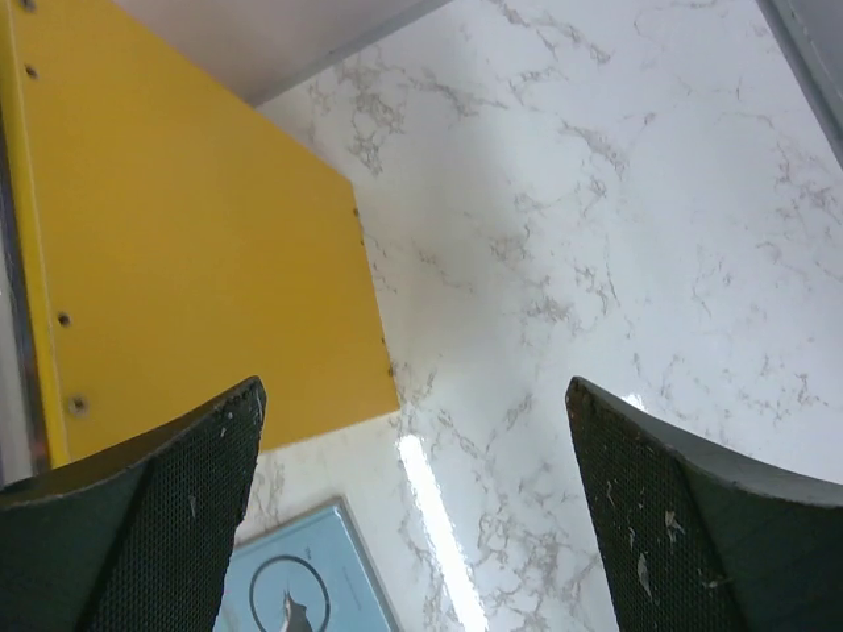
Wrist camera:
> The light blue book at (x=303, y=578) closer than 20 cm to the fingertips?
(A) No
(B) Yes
A
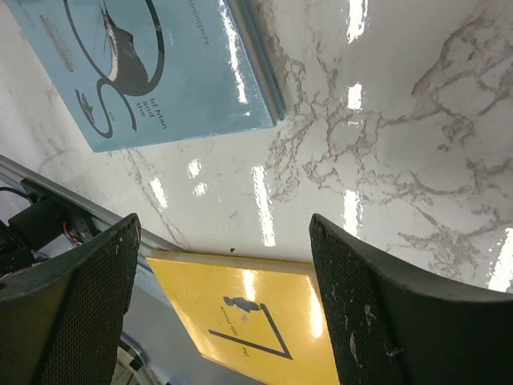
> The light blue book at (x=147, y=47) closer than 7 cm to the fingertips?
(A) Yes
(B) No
B
